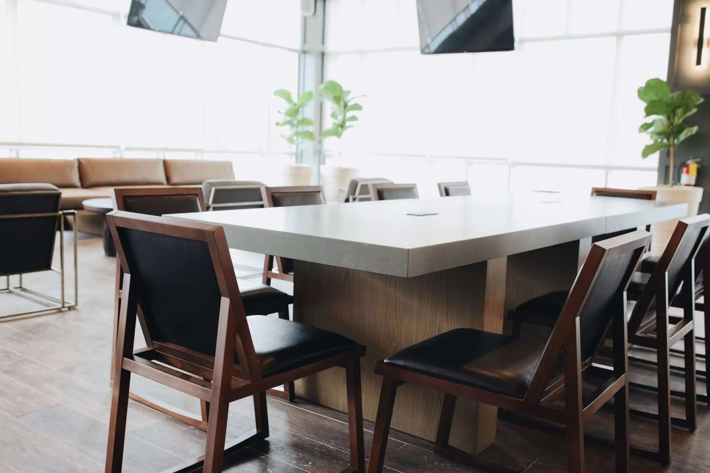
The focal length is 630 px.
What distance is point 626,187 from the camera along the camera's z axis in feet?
24.6

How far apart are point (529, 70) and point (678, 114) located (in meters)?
2.28

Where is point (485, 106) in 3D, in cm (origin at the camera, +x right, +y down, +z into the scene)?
(177, -177, 852)

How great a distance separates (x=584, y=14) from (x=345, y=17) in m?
3.71

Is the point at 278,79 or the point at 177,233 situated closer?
the point at 177,233

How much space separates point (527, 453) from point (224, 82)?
312 inches

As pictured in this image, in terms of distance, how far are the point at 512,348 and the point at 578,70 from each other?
22.8 ft

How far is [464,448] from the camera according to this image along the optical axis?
2037 millimetres

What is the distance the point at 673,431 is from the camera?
7.50 feet

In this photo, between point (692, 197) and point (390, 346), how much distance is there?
16.3 feet

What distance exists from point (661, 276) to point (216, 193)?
3012 millimetres

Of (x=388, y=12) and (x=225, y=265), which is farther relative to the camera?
(x=388, y=12)

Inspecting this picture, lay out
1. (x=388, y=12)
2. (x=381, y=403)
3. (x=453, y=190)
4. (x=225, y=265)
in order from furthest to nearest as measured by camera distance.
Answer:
(x=388, y=12) > (x=453, y=190) > (x=381, y=403) > (x=225, y=265)

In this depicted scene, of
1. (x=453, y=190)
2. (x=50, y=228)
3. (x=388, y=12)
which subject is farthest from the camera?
(x=388, y=12)

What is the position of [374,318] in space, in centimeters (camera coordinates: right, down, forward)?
(7, 29, 218)

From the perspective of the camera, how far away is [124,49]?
25.6 feet

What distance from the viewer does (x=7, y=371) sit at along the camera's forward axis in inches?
104

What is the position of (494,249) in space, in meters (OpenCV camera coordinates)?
(0.37, 0.04, 1.67)

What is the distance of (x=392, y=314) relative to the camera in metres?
2.14

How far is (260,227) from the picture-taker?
1659 millimetres

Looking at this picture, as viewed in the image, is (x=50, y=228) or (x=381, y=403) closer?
(x=381, y=403)

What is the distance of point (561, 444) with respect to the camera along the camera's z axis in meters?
2.14

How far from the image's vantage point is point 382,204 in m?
2.76
